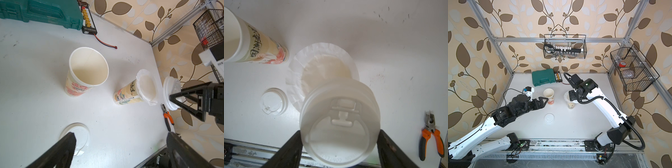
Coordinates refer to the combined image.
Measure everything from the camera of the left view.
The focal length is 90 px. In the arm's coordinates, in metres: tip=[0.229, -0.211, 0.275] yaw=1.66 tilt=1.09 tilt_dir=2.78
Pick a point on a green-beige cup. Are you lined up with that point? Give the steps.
Green-beige cup: at (125, 94)
Going straight down, the gripper lands at: (64, 134)
Gap right in the image ≈ 0.150 m
Gap up in the image ≈ 0.121 m
Image right, in the arm's axes = (cos(yaw), sin(yaw)) = (cos(1.66), sin(1.66)) = (-0.089, 0.996)
Image up, in the arm's axes = (-sin(yaw), cos(yaw)) = (-0.996, -0.089)
Move = gap right × image right + gap up × image up = 0.150 × (-0.089, 0.996) + 0.121 × (-0.996, -0.089) = (-0.134, 0.139) m
Target = tip + move = (0.229, -0.211) + (-0.134, 0.139) = (0.095, -0.072) m
Length of the move = √((-0.134)² + 0.139²) = 0.193 m
Lined up (within 0.02 m)? 0.193 ≥ 0.02, so no
